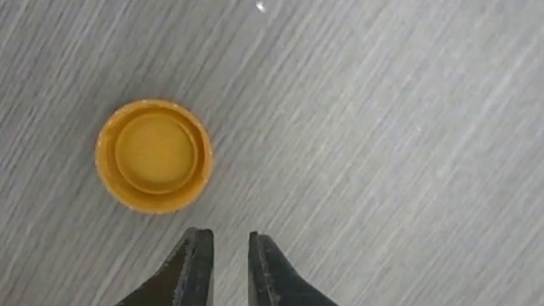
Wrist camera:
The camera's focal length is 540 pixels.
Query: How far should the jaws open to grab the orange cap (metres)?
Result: 0.041
